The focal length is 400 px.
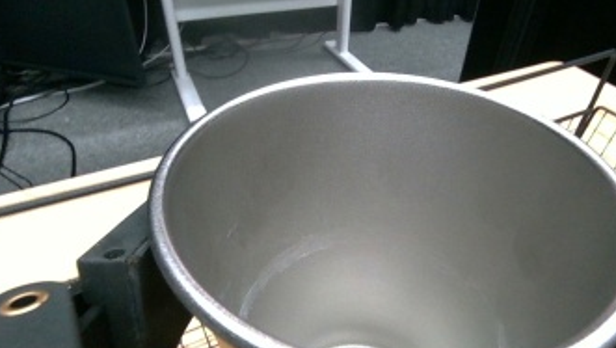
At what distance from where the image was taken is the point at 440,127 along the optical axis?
92 millimetres

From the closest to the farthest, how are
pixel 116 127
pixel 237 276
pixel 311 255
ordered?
1. pixel 237 276
2. pixel 311 255
3. pixel 116 127

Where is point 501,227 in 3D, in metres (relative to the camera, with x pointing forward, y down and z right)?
(0.089, 0.012, 0.044)

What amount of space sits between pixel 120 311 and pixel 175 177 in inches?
0.93

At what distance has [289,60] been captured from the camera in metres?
1.884

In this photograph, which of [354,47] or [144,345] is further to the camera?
[354,47]

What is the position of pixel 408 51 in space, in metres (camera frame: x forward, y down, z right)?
(1.997, -0.619, 0.508)

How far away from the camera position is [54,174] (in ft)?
4.307

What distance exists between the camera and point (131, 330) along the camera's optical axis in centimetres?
6.9

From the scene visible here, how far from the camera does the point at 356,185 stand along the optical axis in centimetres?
10.5

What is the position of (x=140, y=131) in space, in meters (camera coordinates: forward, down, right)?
(1.487, -0.154, -0.598)

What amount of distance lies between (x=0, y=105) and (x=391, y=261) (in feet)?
6.224

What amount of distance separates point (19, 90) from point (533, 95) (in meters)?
1.871

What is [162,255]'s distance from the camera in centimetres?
5.6

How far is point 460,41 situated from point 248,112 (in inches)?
90.95

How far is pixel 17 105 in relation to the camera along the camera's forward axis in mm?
1589

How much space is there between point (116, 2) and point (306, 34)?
1.019m

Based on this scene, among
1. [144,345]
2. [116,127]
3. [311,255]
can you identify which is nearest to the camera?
[144,345]

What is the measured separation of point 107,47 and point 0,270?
4.544 feet

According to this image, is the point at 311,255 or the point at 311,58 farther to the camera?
the point at 311,58

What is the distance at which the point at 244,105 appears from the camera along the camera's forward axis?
0.082m

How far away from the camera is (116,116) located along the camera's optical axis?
1.549 m

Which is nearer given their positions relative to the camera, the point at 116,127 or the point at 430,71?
the point at 116,127
